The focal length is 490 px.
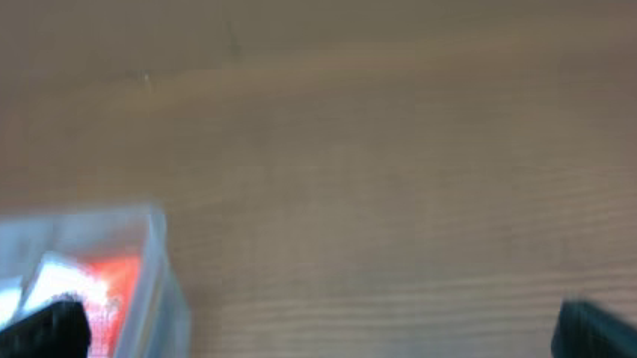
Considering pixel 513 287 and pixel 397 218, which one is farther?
pixel 397 218

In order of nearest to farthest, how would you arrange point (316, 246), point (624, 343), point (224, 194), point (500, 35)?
point (624, 343), point (316, 246), point (224, 194), point (500, 35)

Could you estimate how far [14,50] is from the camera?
62.5 cm

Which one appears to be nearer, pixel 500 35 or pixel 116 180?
pixel 116 180

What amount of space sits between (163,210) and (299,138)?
147 millimetres

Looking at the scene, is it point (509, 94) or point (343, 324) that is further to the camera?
point (509, 94)

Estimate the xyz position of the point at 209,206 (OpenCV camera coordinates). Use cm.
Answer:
(-9.8, 2.4, 43.9)

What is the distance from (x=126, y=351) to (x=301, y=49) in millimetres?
442

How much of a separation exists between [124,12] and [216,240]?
35.5 cm

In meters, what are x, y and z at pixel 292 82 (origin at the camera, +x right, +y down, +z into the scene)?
(-0.031, -0.114, 0.569)

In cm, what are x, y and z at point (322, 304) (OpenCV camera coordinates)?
(0.3, 8.8, 35.4)

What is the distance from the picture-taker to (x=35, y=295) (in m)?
0.355

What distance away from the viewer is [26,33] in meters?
0.609

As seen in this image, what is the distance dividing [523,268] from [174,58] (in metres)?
0.496

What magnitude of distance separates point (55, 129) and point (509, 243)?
0.503 meters

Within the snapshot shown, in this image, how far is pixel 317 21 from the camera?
614mm

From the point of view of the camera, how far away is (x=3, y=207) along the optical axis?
0.476 m

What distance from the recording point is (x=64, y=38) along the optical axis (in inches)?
24.23

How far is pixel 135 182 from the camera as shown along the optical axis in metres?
0.478

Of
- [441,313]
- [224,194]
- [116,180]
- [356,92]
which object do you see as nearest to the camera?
[441,313]

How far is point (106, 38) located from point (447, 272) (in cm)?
51.4

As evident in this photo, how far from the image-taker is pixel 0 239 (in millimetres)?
331

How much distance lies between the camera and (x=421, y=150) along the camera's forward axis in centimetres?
45.4
